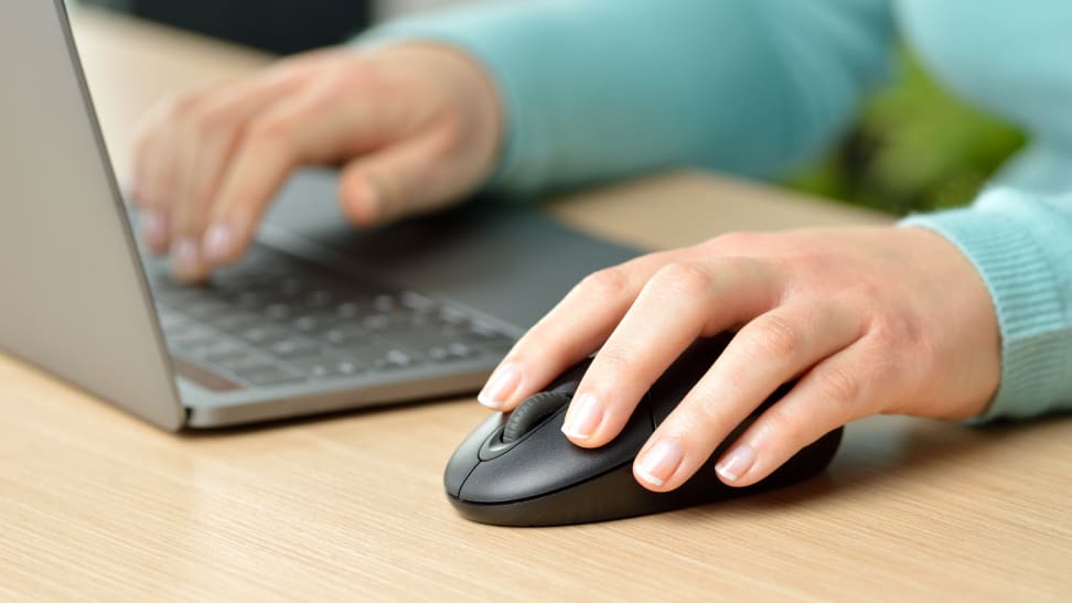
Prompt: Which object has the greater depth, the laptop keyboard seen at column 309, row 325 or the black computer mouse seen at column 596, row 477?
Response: laptop keyboard

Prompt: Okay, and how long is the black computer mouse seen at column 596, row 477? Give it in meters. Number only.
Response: 0.103

